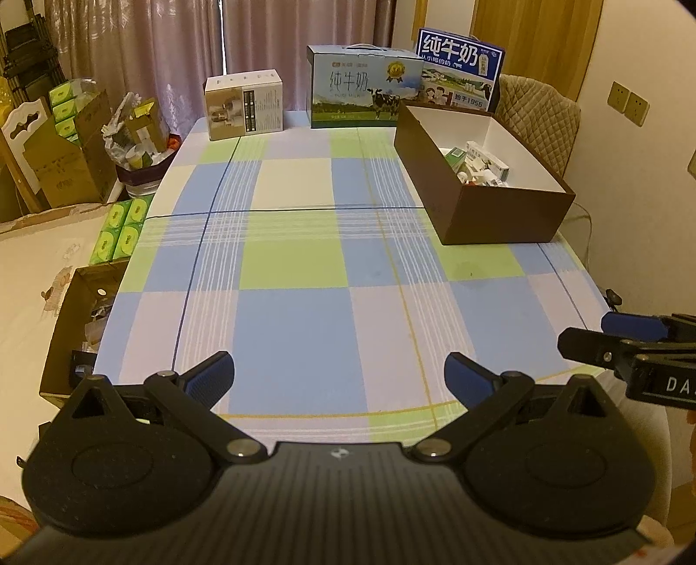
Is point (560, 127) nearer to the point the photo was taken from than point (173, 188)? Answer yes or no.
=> no
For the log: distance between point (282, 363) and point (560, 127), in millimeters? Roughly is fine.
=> That's roughly 1155 millimetres.
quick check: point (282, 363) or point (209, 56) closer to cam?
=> The closer one is point (282, 363).
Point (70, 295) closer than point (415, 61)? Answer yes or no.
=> yes
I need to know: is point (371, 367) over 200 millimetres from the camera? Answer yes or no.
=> yes
